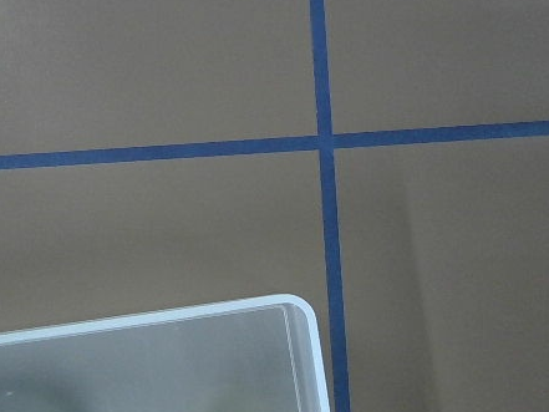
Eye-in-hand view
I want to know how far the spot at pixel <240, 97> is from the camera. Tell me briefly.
Roughly 39.4 centimeters.
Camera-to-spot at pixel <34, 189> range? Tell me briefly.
39.3 centimeters from the camera.
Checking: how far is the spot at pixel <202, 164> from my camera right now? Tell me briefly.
Estimated at 39.2 centimeters.
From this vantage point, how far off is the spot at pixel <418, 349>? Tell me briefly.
38.4 centimeters or so.
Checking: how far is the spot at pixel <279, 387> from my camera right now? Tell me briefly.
38.3 centimeters from the camera.
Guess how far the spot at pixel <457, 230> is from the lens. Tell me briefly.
Maybe 38.7 centimeters.
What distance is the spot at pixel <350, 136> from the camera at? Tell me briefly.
Roughly 39.1 centimeters from the viewpoint.
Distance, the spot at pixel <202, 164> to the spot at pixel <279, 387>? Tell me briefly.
Just about 15.6 centimeters.
